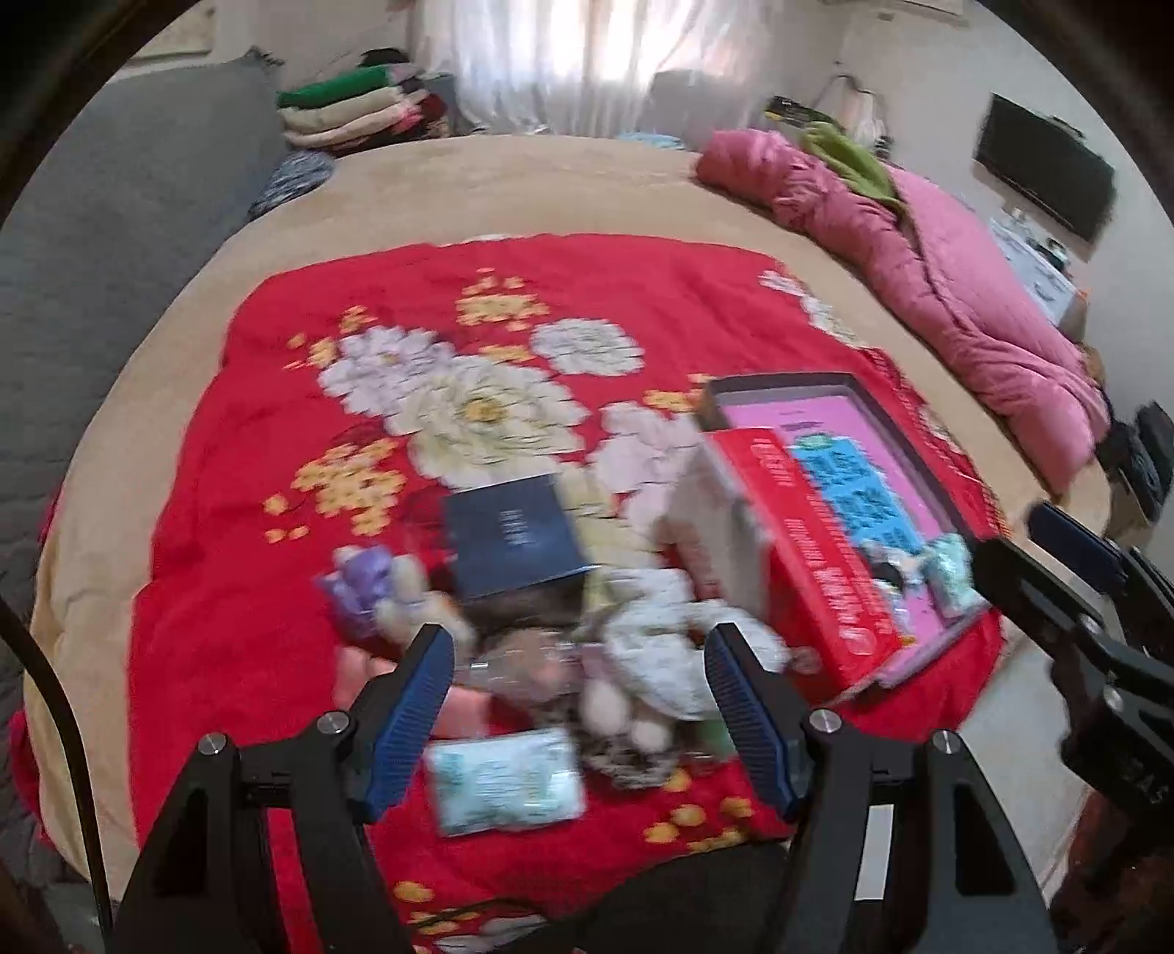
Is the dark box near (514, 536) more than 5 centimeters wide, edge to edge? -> Yep.
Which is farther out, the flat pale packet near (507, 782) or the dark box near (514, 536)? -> The dark box is deeper.
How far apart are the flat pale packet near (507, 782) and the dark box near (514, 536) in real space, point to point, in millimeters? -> It comes to 135 millimeters.
